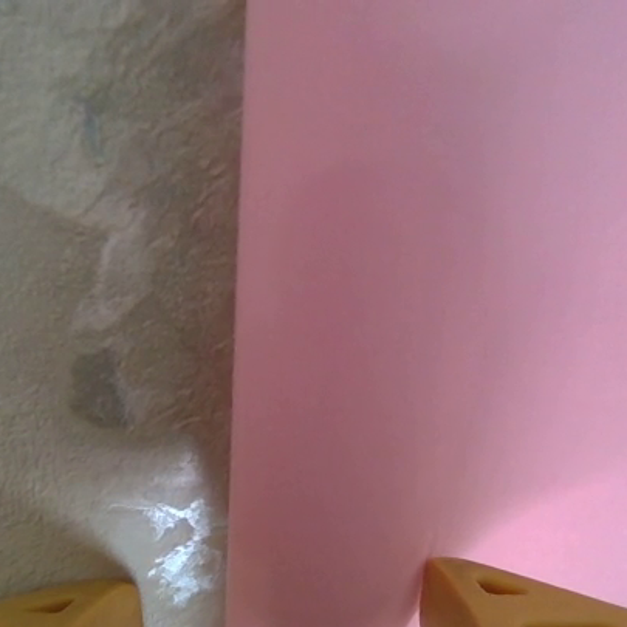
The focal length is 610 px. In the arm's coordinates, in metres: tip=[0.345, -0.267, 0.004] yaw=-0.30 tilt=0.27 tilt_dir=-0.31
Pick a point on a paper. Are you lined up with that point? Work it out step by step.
Paper: at (469, 310)
Spot straight below the gripper: (266, 587)
Gap right in the image ~ 0.027 m
Gap up in the image ~ 0.044 m
Image right, in the arm's axes = (cos(yaw), sin(yaw)) = (cos(-0.30), sin(-0.30)) = (0.955, -0.296)
Image up, in the arm's axes = (-sin(yaw), cos(yaw)) = (0.296, 0.955)
Move = gap right * image right + gap up * image up = 0.027 * (0.955, -0.296) + 0.044 * (0.296, 0.955) = (0.039, 0.034) m
New position = tip + move = (0.345, -0.267) + (0.039, 0.034) = (0.384, -0.233) m
Distance to move = sqrt(0.039**2 + 0.034**2) = 0.052 m
Lined up (within 0.02 m)? 0.052 >= 0.02, so no
